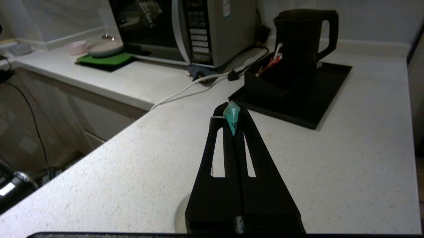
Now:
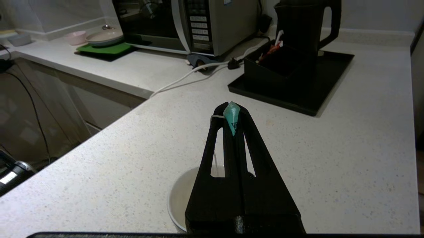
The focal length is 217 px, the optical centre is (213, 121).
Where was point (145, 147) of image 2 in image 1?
[147, 162]
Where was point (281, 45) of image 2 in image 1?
[280, 57]
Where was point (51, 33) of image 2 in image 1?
[51, 43]
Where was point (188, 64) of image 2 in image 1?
[189, 75]
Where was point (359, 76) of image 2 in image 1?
[357, 88]
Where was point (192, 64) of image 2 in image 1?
[192, 75]
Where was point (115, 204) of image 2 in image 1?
[117, 222]
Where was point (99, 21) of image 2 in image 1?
[99, 30]
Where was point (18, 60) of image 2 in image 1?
[18, 70]
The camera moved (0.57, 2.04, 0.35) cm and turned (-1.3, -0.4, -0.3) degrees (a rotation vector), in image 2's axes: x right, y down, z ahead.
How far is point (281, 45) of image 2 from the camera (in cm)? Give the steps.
Same point in image 1: (280, 57)
Lens distortion: small
Without the rotation = (280, 57) rotated by (1.3, 0.4, 0.3) degrees = (282, 52)
Parallax in y = 52 - 45 = 7 px, too small to triangulate
Depth ≈ 57.0 cm
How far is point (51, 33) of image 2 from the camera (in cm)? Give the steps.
Same point in image 1: (51, 43)
Lens distortion: small
Without the rotation = (51, 43) rotated by (1.3, 0.4, 0.3) degrees = (52, 37)
Parallax in y = 37 - 33 = 4 px, too small to triangulate
Depth ≈ 130.6 cm
